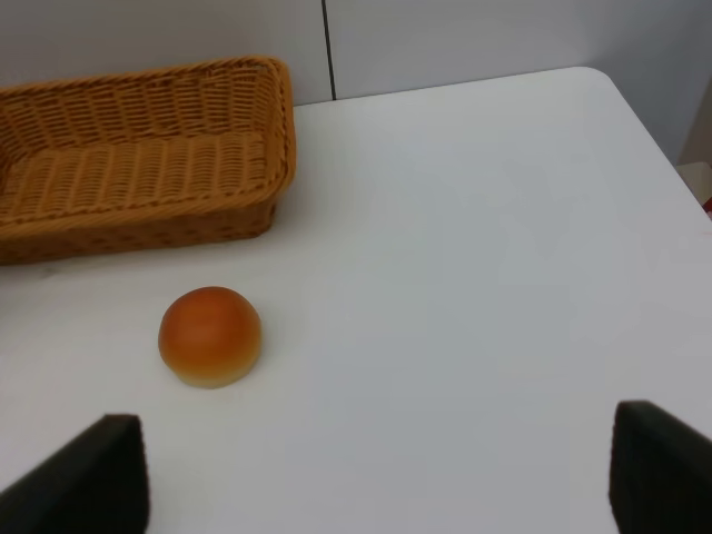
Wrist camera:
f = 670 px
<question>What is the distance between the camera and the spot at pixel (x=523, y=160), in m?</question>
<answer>0.579 meters.</answer>
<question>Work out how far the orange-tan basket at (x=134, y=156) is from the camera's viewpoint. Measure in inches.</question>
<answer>About 24.2 inches from the camera.</answer>
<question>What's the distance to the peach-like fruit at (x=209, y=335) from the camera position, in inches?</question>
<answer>16.6 inches from the camera.</answer>
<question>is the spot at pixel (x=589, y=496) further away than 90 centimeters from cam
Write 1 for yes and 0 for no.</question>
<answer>0</answer>
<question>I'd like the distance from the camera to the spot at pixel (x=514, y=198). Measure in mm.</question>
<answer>The spot at pixel (x=514, y=198) sits about 547 millimeters away.</answer>
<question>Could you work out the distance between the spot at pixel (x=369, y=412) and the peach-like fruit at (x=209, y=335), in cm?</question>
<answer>About 11.2 centimeters.</answer>
